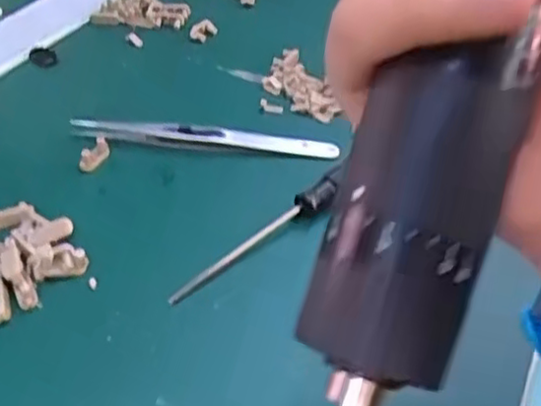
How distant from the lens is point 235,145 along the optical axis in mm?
339

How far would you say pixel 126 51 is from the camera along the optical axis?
1.322 ft

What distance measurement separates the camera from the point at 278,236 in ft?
0.945

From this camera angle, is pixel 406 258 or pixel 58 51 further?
pixel 58 51

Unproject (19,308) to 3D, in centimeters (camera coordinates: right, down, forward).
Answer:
(-9.4, 4.0, 25.8)

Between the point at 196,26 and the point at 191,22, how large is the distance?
0.044ft

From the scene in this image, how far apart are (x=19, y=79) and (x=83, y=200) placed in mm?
115

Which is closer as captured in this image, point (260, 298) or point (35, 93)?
point (260, 298)

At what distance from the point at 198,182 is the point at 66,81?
11.5cm

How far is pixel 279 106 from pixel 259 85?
0.078 feet

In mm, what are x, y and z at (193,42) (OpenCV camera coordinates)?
(-46, -96, 415)

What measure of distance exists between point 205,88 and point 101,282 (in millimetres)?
150

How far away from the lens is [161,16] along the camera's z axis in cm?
43.0

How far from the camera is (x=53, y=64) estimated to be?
0.391 m

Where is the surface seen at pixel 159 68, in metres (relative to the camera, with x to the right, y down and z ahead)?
(-0.064, -0.077, 0.395)

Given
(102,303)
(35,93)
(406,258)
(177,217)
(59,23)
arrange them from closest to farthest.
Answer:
(406,258) < (102,303) < (177,217) < (35,93) < (59,23)

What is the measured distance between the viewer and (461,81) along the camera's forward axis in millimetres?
144

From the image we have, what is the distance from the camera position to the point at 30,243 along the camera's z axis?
276mm

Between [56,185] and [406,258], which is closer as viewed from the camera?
[406,258]

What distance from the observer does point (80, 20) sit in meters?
0.424

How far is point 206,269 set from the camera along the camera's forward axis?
28.1cm

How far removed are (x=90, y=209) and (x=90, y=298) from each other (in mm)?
48

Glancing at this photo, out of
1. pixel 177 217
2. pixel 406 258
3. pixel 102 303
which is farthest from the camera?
pixel 177 217
